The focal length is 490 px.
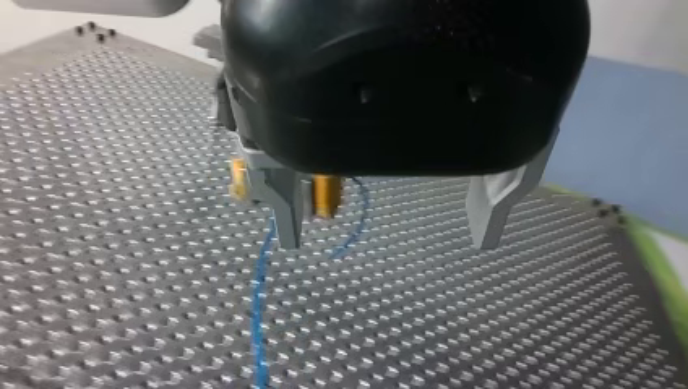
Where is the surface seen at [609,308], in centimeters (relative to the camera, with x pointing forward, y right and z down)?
(51.5, 27.0, 10.3)

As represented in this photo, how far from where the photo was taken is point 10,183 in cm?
41.0

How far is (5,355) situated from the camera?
295mm

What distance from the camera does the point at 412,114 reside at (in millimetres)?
83

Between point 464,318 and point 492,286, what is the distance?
0.067 metres

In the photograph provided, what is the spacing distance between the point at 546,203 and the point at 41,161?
1.946 feet

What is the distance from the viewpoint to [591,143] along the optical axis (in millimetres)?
914

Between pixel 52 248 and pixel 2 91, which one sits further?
pixel 2 91

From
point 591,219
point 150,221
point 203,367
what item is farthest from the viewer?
point 591,219

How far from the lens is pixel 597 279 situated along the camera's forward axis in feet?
1.825

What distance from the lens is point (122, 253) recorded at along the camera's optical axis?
0.385 m

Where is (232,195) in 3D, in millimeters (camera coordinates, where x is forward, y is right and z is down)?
(488, -115, -14)

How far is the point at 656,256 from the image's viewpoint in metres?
0.646

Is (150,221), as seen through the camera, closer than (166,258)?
No

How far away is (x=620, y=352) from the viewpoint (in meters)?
0.463

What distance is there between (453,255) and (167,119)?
0.355 metres

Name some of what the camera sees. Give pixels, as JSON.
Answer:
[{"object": "blue cable", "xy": [260, 308]}]

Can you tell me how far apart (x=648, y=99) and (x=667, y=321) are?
607mm
